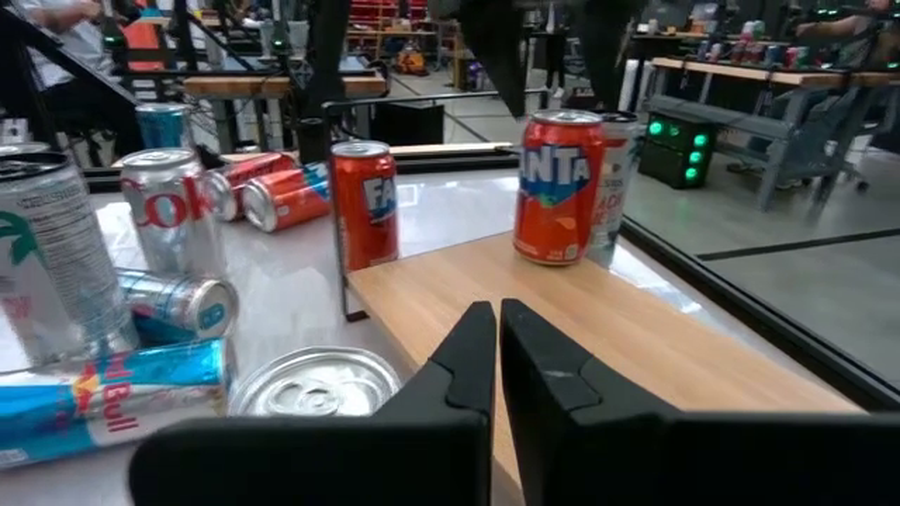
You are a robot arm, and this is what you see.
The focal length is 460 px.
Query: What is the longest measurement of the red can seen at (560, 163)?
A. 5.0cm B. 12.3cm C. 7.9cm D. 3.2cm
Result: B.
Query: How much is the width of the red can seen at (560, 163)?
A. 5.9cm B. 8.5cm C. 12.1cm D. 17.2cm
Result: A.
